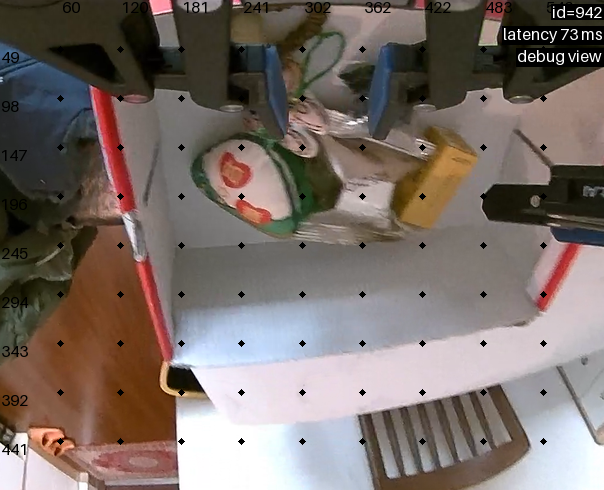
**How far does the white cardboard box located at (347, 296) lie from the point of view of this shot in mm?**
318 mm.

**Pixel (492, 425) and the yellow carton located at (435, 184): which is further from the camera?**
Pixel (492, 425).

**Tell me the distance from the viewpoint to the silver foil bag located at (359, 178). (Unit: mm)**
280 mm.

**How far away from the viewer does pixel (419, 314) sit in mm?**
308 mm.

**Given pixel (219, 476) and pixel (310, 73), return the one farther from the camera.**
Pixel (219, 476).

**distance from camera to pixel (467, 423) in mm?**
1135 mm.

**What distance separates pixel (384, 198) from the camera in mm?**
287 mm.

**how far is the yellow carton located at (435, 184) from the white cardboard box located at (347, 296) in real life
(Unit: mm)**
103 mm.

